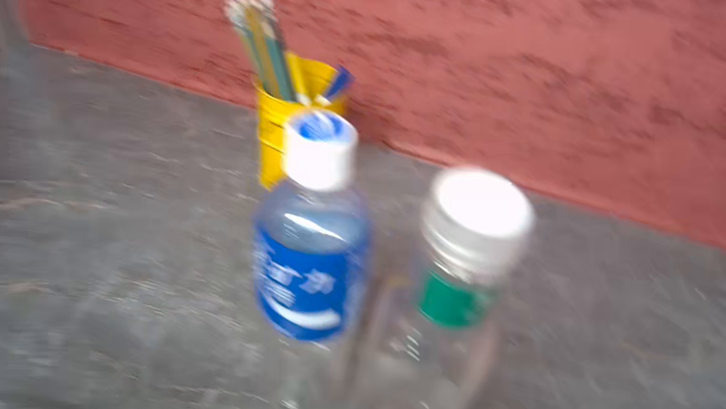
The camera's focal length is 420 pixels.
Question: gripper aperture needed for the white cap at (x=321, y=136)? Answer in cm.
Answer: 3.1 centimetres

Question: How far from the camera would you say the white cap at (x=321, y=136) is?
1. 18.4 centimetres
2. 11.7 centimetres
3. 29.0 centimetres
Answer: 1

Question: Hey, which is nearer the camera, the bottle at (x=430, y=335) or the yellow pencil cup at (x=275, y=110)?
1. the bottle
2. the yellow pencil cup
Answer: 1

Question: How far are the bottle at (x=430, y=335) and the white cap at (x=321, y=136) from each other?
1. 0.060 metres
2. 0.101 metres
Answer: 2

